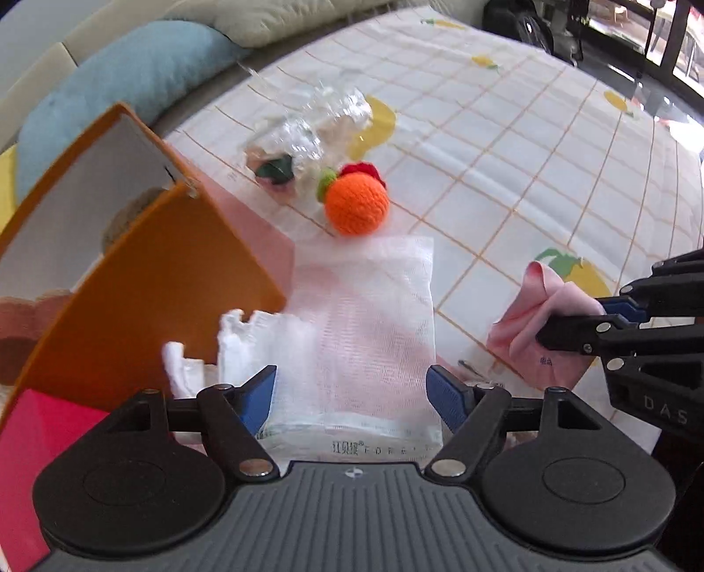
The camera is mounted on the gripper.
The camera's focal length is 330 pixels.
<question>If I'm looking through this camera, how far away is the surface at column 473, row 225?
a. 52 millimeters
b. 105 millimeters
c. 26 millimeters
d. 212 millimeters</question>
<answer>d</answer>
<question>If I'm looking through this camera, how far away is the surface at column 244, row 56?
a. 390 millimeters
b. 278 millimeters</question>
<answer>a</answer>
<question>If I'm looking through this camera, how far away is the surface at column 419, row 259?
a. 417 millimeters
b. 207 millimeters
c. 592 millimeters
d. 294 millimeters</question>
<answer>b</answer>
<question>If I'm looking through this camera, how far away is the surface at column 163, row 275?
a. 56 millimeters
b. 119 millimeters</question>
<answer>b</answer>
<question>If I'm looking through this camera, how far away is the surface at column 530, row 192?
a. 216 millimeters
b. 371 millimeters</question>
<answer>a</answer>
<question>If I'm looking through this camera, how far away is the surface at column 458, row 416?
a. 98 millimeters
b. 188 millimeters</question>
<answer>a</answer>
